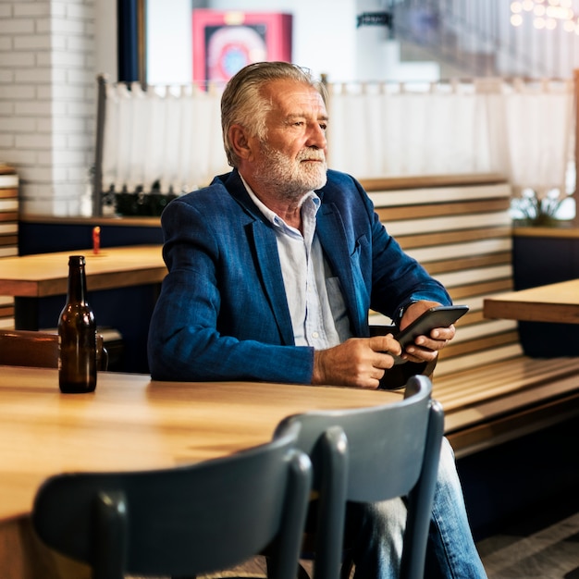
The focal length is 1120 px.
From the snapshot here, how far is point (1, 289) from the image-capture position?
3.96m

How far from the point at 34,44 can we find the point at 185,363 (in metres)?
4.46

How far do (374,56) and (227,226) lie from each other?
278 inches

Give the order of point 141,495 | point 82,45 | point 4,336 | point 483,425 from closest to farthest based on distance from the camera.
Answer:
point 141,495 → point 4,336 → point 483,425 → point 82,45

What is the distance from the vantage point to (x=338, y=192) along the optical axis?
2.76 meters

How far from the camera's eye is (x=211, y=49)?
9.00m

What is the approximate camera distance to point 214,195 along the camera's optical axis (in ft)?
8.32

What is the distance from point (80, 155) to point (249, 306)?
420 cm

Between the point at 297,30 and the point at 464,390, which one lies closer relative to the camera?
the point at 464,390

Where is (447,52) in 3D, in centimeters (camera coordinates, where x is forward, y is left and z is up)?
(967, -136, 205)

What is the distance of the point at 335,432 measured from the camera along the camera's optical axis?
4.66 feet

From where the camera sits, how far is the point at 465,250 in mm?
4727

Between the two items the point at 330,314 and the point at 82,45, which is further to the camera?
the point at 82,45

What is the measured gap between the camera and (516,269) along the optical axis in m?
5.02

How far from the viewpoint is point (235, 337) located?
7.99 feet

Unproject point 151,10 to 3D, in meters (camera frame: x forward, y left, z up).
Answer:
(6.89, 0.85, 1.72)

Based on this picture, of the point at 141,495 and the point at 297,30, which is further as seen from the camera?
the point at 297,30

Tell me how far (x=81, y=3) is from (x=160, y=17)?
0.91 m

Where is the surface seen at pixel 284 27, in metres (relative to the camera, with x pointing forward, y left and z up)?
(9.30, 0.04, 2.18)

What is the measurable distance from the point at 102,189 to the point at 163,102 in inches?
23.6

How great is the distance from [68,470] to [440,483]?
2.87ft

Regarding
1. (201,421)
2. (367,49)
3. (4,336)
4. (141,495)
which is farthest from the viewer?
(367,49)

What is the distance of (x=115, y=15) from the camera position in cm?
649
